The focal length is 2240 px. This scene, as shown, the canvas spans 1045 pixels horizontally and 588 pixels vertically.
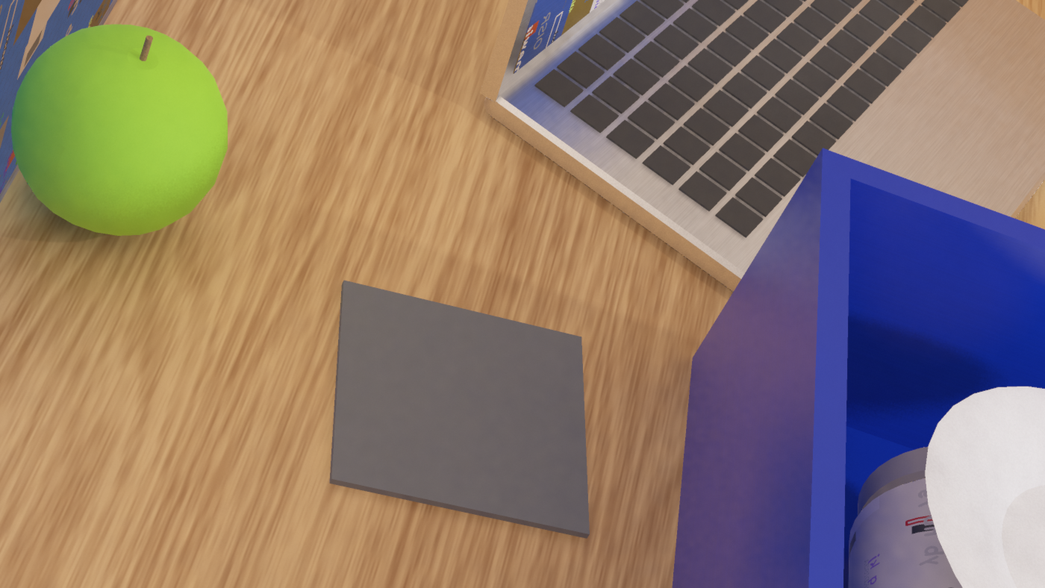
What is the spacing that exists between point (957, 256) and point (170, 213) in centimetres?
28.7

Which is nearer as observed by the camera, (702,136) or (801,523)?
(801,523)

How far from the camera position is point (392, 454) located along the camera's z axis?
0.80m

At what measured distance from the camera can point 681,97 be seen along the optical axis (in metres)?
0.98

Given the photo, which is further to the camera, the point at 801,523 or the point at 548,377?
the point at 548,377

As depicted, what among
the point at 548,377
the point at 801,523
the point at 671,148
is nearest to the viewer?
the point at 801,523

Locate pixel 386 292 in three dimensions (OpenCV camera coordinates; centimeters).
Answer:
(-5.2, -0.1, 85.1)

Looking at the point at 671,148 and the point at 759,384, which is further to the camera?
the point at 671,148

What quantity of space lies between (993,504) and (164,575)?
28.2 centimetres

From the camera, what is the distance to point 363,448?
31.33 inches

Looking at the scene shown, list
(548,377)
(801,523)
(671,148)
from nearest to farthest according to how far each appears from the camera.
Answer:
(801,523), (548,377), (671,148)

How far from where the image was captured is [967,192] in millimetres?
1008

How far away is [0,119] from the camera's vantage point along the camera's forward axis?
1331 mm

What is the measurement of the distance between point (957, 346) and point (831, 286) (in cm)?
11.5

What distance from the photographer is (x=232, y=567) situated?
29.32 inches

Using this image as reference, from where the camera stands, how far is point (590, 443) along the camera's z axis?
84.0 centimetres

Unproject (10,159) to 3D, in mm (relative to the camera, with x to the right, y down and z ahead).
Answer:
(-329, -87, 1438)

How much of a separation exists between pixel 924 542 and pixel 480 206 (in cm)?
24.0

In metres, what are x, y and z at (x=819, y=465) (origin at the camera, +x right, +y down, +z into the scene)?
(0.093, 0.054, 0.699)

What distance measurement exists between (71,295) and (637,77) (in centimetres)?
29.3

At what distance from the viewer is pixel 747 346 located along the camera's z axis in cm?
81.7

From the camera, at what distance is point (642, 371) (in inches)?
34.45

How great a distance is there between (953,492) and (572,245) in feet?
0.72
